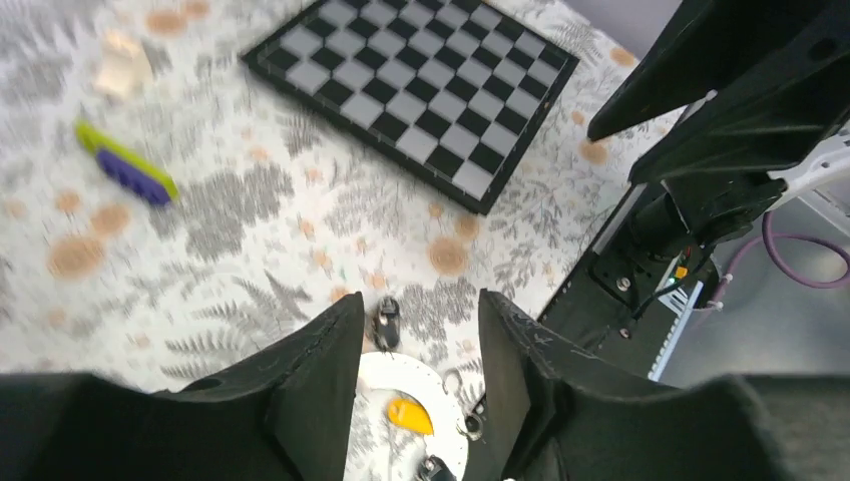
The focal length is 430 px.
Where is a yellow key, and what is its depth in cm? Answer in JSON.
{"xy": [408, 416], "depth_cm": 36.3}
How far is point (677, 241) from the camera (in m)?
0.453
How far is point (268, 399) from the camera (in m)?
0.062
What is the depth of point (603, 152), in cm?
56.2
